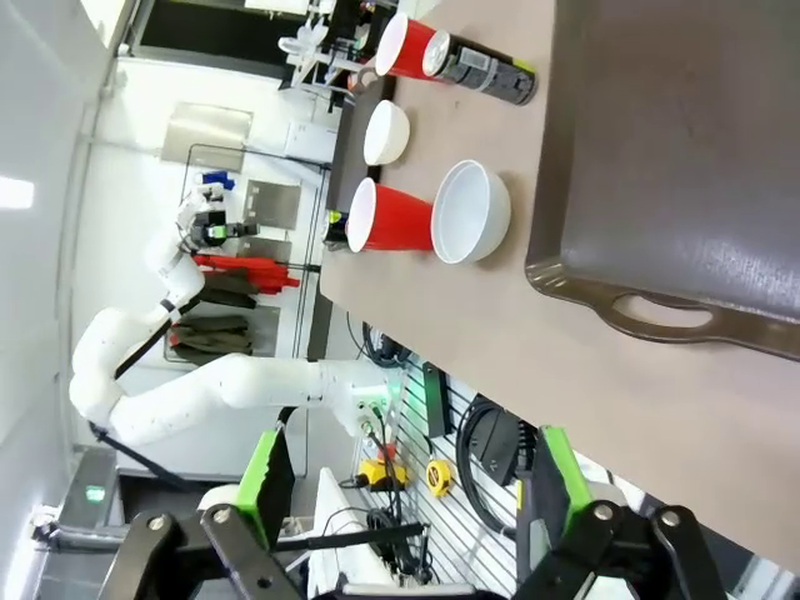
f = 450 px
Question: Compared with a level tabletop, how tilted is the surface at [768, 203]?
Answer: 1°.

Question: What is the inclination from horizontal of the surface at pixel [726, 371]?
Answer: 0°.

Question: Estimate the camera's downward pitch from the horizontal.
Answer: 25°.

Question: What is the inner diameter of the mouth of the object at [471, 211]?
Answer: 110 millimeters.

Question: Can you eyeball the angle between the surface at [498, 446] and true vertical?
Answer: 87°.

